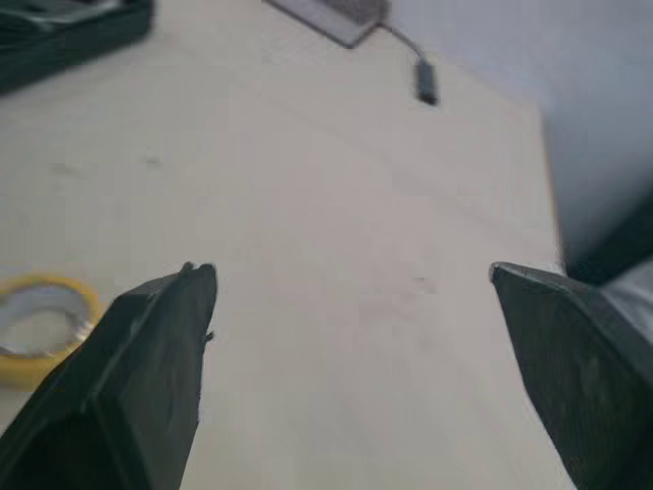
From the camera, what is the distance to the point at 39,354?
17.1cm

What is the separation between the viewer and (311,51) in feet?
1.46

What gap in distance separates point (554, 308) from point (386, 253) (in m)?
0.21

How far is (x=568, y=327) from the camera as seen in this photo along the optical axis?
0.225ft

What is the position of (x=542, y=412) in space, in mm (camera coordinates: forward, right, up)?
(79, 43, -33)

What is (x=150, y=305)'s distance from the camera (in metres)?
0.07

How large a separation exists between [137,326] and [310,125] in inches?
12.35

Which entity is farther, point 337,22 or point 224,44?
point 337,22

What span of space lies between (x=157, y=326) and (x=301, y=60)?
0.42 metres

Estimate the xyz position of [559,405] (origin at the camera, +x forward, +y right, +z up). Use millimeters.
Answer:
(73, 43, -29)

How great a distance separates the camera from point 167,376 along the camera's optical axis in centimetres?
6.7

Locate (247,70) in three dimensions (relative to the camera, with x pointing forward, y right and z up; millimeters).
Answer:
(374, -74, 165)

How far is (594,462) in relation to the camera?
63mm

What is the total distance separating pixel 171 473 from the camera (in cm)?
6.8

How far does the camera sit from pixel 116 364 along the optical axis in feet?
0.18

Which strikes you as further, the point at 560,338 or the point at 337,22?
the point at 337,22

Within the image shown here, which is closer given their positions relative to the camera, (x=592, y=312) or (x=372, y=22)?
(x=592, y=312)

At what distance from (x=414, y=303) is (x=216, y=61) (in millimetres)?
281

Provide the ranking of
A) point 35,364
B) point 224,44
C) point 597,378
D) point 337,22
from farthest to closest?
point 337,22 > point 224,44 > point 35,364 > point 597,378

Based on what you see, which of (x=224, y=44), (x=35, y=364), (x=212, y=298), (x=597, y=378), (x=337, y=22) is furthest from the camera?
(x=337, y=22)

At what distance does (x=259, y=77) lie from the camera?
0.38m

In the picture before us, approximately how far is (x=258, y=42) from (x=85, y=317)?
34.2 centimetres

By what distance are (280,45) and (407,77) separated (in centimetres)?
16.0
